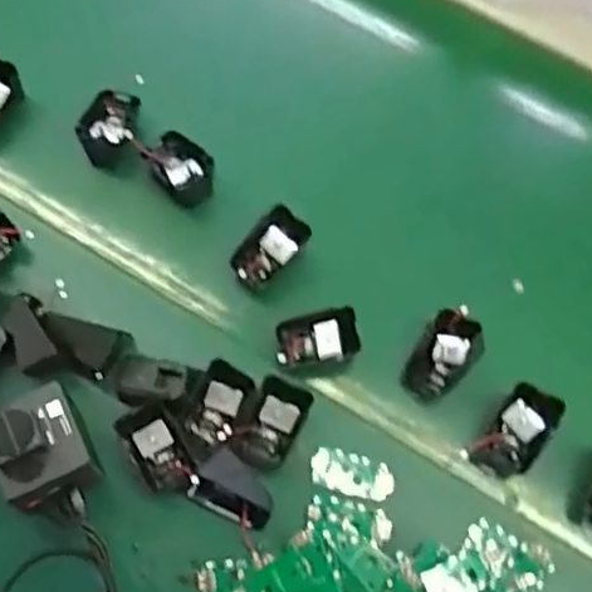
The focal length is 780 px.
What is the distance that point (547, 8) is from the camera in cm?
85.0

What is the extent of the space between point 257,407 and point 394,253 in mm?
464

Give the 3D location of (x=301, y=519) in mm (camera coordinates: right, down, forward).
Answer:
(3, 180, 610)

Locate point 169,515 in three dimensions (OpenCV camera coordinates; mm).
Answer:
(-103, 179, 610)

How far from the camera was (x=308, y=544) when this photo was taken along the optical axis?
599 mm

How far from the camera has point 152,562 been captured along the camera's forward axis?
589 millimetres

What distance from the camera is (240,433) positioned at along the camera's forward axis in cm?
60.5

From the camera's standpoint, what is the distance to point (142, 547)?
593mm

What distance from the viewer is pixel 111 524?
59.6 centimetres

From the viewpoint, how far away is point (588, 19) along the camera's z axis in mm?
840

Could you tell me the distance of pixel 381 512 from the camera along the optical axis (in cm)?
61.3

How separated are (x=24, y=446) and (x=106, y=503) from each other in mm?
84

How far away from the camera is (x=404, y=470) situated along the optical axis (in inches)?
24.75

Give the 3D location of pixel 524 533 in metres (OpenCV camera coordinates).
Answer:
(0.181, 0.192, 0.624)
